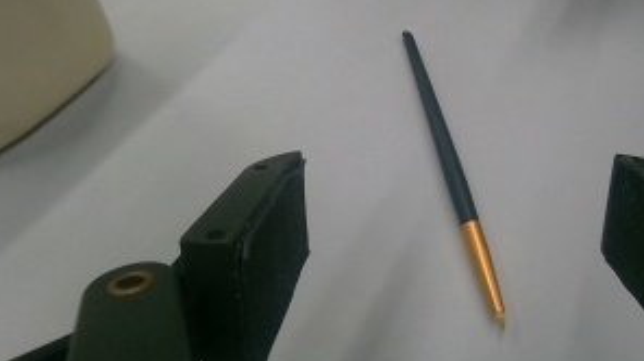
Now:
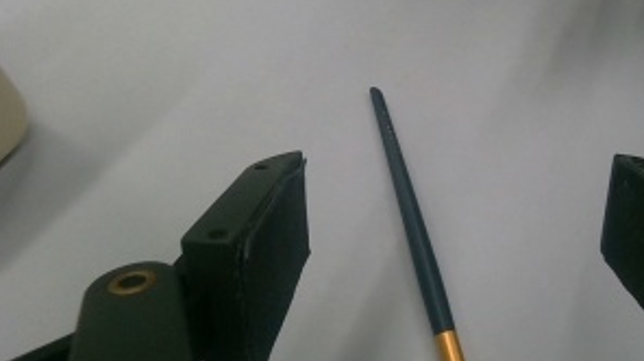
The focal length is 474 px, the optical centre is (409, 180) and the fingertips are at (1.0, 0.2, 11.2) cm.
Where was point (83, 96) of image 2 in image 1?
[156, 33]
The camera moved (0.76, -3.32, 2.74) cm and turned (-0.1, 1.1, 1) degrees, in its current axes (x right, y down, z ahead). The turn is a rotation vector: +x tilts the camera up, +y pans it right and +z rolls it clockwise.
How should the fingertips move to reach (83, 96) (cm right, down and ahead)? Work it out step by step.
In image 1: (156, 33)
Lens distortion: small
Corrected for the turn = (156, 33) rotated by (0.1, -1.1, -1) degrees = (141, 35)
Disparity in y = 35 - 96 = -61 px
Pixels from centre = 35 - 180 = -145 px
Depth = (focal length * move down - pixels from centre * move ahead) / disparity = (474 * (-3.32) - (-145) * 2.74) / (-61) = (-1573.68 - (-397.3)) / (-61) = -1176.38 / (-61) = 19.3 cm
Right of the camera = (x - centre x) * depth / focal length = (83 - 409) * 19.3 / 474 = -13.3 cm
Down from the camera = (y - centre y) * depth / focal length = (96 - 180) * 19.3 / 474 = -3.4 cm
Offset = (right, down, depth) - fingertips = (-13.3, -3.4, 19.3) - (1.0, 0.2, 11.2) = (-14.3, -3.6, 8.1) cm
Would closing now pinch that exact spot? no
